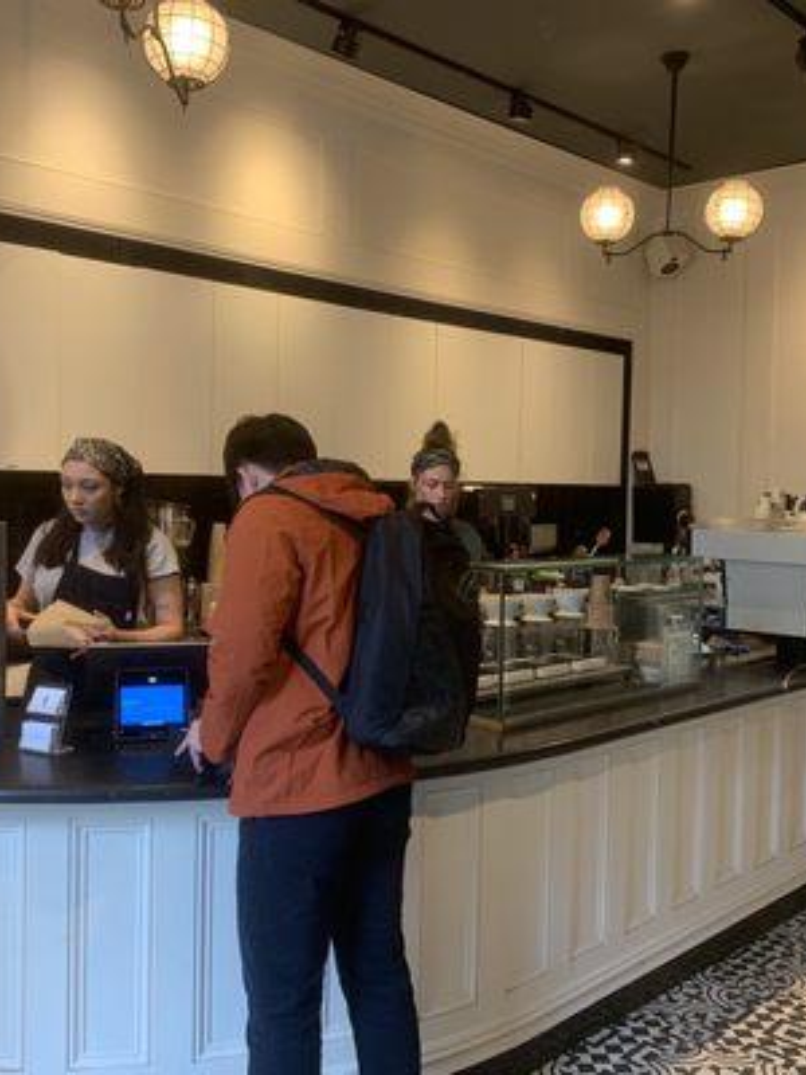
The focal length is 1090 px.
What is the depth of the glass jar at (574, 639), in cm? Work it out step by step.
Edge pixels: (569, 615), (578, 658)
True size ~ 12.2 cm
Size in pixels = sqrt((578 - 569)**2 + (658 - 615)**2) = 44 px
Depth = focal length * true size / size in pixels = 1090 * 12.2 / 44 = 302.2 cm
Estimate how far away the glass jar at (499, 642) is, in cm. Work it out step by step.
Edge pixels: (500, 622), (500, 664)
True size ~ 10.7 cm
Size in pixels = 664 - 622 = 42 px
Depth = focal length * true size / size in pixels = 1090 * 10.7 / 42 = 277.7 cm
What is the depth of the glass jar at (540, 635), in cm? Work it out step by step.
Edge pixels: (538, 615), (538, 661)
True size ~ 12.2 cm
Size in pixels = 661 - 615 = 46 px
Depth = focal length * true size / size in pixels = 1090 * 12.2 / 46 = 289.1 cm
